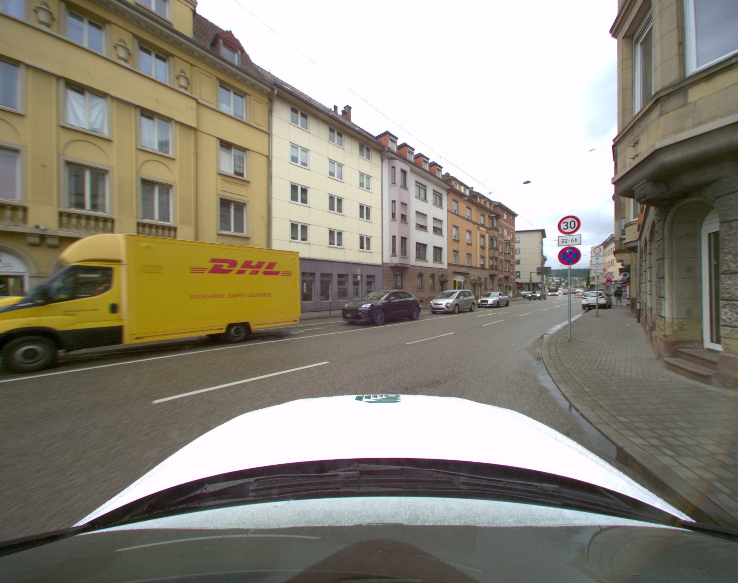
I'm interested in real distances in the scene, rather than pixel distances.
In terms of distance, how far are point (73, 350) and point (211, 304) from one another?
2.66m

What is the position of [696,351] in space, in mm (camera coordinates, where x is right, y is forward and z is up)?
(5907, 5057, -1110)

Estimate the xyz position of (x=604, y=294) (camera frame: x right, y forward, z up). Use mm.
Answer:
(18931, 22725, -369)

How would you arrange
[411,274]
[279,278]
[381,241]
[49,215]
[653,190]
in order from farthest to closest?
[411,274] > [381,241] > [49,215] > [279,278] > [653,190]

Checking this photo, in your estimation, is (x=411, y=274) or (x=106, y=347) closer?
(x=106, y=347)

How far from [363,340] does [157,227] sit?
459 inches

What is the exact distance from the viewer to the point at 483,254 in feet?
141

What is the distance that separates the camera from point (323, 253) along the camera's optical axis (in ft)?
66.6

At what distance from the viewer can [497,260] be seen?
4580cm

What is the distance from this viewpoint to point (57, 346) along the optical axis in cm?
546

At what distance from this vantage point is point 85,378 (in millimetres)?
4910

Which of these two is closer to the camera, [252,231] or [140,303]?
[140,303]

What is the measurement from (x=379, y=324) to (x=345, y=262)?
1031 centimetres

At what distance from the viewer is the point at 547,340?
27.8ft

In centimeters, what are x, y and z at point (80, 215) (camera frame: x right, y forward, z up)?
(-1185, 1115, 295)

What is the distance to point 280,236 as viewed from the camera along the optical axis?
58.5 feet

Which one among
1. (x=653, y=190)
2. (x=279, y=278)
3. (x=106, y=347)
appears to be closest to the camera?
(x=653, y=190)

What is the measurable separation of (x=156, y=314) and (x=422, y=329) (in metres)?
8.45

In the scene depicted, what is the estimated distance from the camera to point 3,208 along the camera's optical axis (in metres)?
9.80

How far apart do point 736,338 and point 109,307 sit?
11.2m

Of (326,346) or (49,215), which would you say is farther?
(49,215)

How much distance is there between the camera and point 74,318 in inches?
222

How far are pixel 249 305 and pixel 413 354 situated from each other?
16.5 ft
